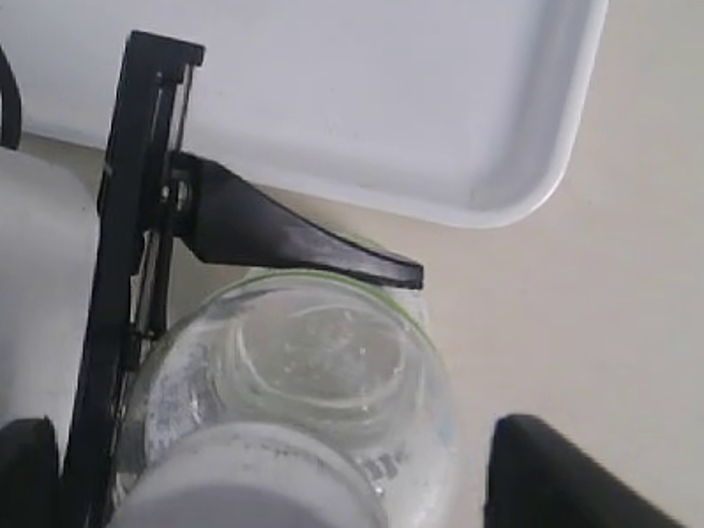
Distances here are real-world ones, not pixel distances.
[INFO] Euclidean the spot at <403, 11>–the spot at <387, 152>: 0.053 m
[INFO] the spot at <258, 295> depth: 0.181 m
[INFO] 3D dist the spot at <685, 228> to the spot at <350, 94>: 0.131 m
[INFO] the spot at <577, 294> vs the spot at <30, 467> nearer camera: the spot at <30, 467>
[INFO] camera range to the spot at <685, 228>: 0.329 m
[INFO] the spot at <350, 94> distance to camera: 0.330 m
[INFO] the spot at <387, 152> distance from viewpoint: 0.331 m
